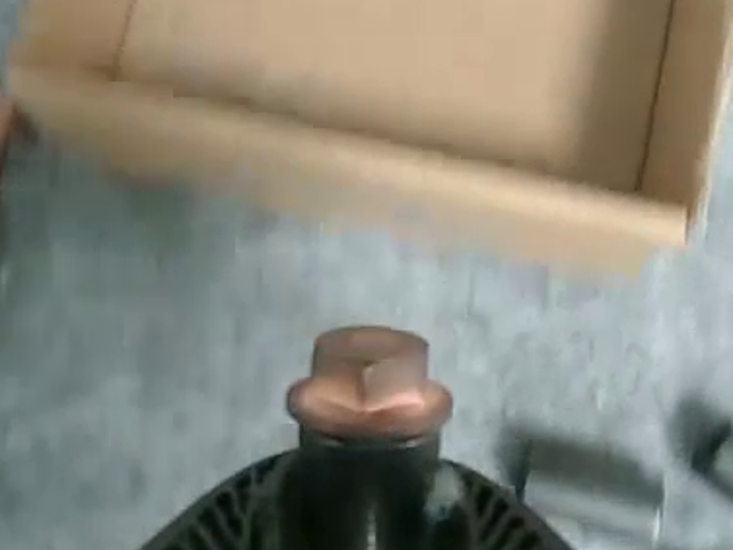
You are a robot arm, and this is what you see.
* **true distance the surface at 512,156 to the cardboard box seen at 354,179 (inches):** 2.6
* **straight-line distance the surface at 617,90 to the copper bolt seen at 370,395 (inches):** 6.8
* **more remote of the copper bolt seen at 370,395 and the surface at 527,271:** surface at 527,271
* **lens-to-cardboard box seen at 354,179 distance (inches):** 7.9
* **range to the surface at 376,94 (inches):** 10.0
